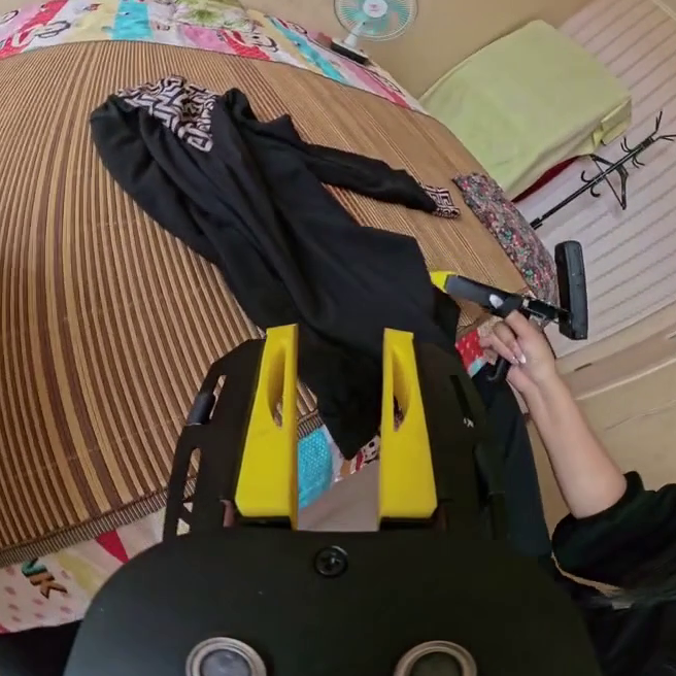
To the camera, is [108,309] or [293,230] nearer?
[108,309]

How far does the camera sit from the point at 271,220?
0.292m

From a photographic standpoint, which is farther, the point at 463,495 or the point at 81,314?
the point at 81,314

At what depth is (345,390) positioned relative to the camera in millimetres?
270

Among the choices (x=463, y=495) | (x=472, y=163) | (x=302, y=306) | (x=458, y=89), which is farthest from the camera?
(x=458, y=89)

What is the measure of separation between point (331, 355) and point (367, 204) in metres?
0.315

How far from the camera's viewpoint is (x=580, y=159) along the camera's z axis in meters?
1.464

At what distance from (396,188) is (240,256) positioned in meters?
0.358

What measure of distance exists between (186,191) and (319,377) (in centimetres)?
25.0

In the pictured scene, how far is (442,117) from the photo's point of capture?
1794 mm

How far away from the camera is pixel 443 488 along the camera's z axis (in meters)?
0.065

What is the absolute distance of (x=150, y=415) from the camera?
0.635 ft

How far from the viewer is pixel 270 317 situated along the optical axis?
27.1 centimetres

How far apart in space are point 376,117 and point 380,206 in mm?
489

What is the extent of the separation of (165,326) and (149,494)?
5.38 inches

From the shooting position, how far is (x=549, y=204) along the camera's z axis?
1.795 metres

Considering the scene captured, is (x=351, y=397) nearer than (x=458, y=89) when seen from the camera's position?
Yes

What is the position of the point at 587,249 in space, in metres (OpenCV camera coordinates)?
(1.951, -0.687, 1.707)

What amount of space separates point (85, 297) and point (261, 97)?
21.97 inches

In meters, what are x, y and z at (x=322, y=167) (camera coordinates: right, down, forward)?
(-0.026, -0.267, 0.412)

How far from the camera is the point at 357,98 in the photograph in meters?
0.746

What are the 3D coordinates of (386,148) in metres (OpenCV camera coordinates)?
(0.123, -0.481, 0.645)

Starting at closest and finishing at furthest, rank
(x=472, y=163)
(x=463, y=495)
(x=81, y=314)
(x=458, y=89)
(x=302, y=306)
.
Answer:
1. (x=463, y=495)
2. (x=81, y=314)
3. (x=302, y=306)
4. (x=472, y=163)
5. (x=458, y=89)
